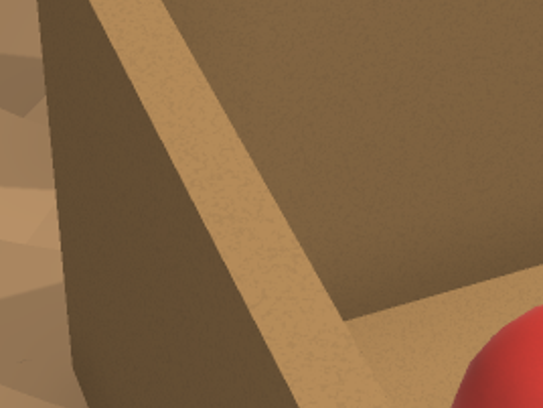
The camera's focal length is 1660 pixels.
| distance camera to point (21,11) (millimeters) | 614 |
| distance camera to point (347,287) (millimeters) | 489 |
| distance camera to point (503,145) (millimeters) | 473 |
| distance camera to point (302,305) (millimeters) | 278 |
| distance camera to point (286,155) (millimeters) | 442 |
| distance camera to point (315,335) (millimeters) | 273 |
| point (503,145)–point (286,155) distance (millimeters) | 70 |
